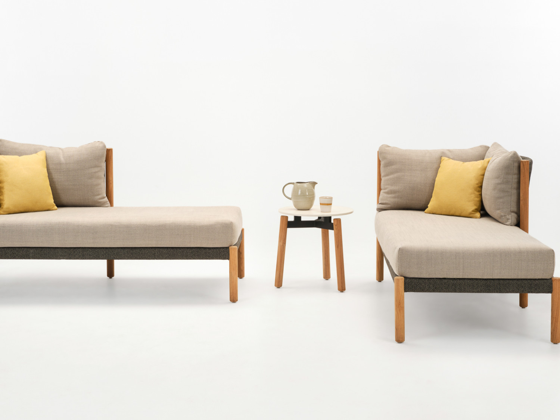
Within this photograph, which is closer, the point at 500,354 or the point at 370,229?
the point at 500,354

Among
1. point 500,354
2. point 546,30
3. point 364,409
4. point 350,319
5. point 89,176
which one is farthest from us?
point 546,30

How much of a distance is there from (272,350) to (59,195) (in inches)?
78.1

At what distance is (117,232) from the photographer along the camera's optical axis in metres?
3.03

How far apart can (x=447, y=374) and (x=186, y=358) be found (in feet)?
3.34

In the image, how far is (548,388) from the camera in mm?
2019

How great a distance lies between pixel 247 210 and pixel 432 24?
91.2 inches

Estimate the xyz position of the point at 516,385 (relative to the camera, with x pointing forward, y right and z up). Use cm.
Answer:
(204, 85, -63)

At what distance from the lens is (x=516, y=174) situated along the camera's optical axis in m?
3.06

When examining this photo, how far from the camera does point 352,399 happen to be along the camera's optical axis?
1.93 meters

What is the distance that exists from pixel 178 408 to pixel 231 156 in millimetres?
3463

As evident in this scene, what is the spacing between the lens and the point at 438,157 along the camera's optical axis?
143 inches

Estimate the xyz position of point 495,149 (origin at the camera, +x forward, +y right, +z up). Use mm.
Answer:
(3470, 1311, 371)

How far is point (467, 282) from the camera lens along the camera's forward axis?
2415 mm

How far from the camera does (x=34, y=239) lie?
304cm

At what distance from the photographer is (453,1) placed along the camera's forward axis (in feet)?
16.4

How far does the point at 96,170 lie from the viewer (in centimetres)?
366

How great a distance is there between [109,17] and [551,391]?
4622mm

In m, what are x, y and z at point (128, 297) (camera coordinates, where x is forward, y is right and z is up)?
(3.21, -0.87, -0.50)

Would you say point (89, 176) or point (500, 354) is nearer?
point (500, 354)

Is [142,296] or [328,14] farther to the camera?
[328,14]

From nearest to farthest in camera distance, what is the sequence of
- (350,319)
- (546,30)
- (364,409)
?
(364,409), (350,319), (546,30)

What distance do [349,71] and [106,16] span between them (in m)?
2.25
